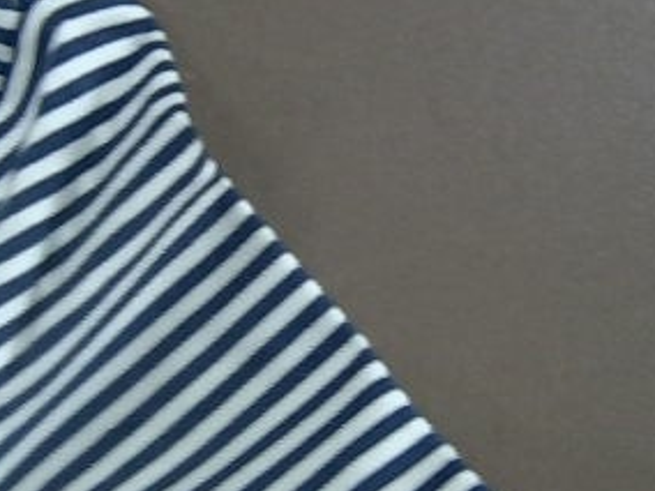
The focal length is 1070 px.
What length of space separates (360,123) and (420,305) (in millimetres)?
35

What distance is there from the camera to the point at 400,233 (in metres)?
0.190

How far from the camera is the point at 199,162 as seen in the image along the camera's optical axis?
186mm

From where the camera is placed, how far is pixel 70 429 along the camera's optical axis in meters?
0.183

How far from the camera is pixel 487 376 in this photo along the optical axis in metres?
0.185

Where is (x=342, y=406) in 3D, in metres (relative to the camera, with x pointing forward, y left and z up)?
(0.179, -0.003, -0.027)

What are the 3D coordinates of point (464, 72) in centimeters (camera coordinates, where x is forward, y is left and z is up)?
(19.2, -2.5, 3.2)

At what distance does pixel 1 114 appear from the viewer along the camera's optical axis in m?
0.191

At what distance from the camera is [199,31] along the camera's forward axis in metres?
0.199

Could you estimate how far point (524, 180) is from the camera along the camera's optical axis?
18.8 cm

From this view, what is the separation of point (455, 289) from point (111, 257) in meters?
0.060

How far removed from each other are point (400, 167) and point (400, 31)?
26 mm

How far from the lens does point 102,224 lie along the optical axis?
186 millimetres

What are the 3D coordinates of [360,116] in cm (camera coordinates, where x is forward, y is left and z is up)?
(19.3, -0.6, 2.4)

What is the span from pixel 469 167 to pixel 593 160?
0.022m

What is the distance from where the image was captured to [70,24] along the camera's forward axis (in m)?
0.187

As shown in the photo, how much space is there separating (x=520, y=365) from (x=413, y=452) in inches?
1.00
